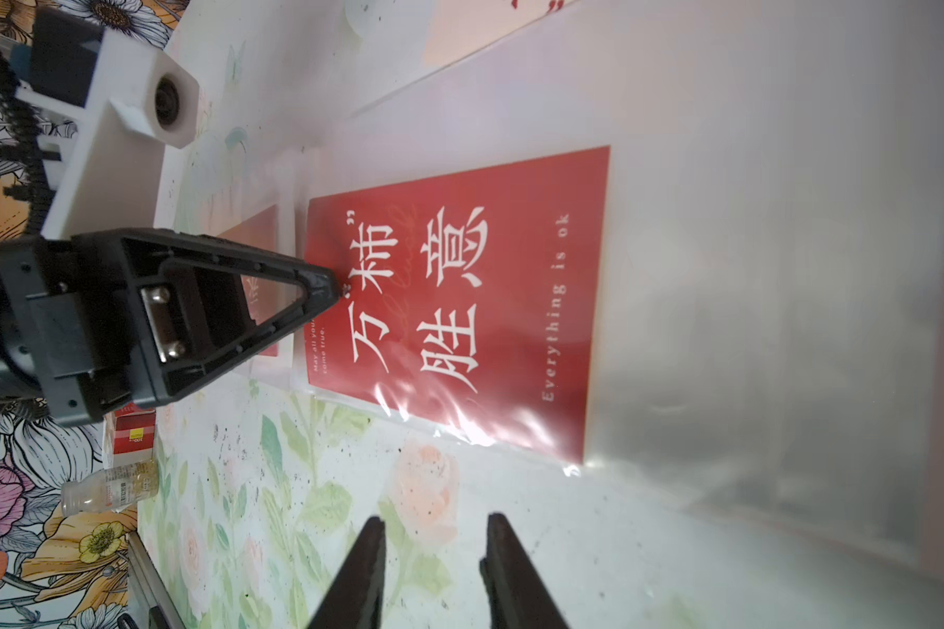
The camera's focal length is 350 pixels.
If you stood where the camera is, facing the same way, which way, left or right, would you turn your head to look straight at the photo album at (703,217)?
right
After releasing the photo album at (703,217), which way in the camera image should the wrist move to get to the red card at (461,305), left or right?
left
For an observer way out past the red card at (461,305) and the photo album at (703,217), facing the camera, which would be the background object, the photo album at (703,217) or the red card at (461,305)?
the photo album
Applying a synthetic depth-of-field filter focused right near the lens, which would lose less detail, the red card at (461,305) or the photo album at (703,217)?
the photo album
